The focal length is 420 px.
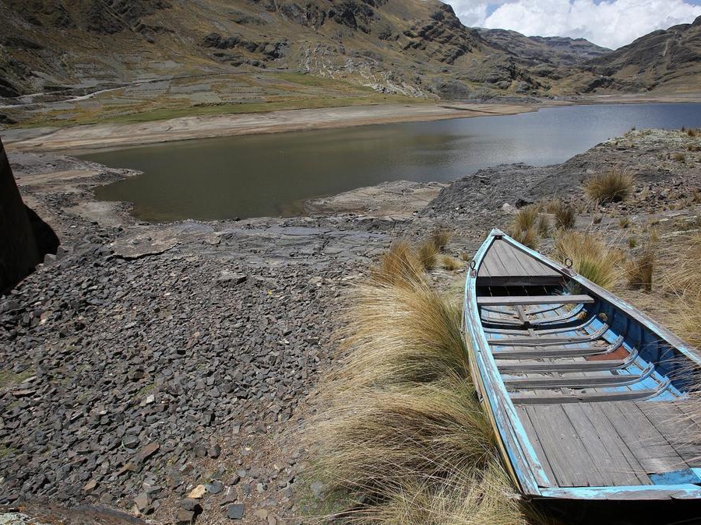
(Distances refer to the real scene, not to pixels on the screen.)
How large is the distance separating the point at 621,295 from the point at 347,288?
4014 millimetres

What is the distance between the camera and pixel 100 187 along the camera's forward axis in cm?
2367

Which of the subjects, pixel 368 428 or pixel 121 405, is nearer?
pixel 368 428

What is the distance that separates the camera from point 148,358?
5597mm

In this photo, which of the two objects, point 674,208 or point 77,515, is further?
point 674,208

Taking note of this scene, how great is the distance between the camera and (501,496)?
2.74 m

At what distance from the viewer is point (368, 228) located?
41.2ft

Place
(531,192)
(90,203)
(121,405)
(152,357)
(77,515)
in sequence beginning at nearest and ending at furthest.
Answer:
(77,515)
(121,405)
(152,357)
(531,192)
(90,203)

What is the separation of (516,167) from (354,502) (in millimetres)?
19909

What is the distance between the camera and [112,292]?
26.0ft

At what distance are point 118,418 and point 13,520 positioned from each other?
1.71m

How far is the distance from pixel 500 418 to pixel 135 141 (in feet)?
153

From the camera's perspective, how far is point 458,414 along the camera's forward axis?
3221 millimetres

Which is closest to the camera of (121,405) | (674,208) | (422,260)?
(121,405)

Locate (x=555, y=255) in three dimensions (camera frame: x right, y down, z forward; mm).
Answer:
(3559, -124, 7109)

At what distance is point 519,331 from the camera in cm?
461

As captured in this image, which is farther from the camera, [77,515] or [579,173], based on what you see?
[579,173]

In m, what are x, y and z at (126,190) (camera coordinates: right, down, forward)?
(-11.75, -3.83, 22.89)

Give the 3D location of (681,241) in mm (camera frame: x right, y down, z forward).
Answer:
(5708, -365, 6977)

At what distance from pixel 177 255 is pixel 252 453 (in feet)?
22.8

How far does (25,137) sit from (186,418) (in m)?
51.1

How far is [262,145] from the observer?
122 feet

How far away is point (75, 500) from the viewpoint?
3.73 meters
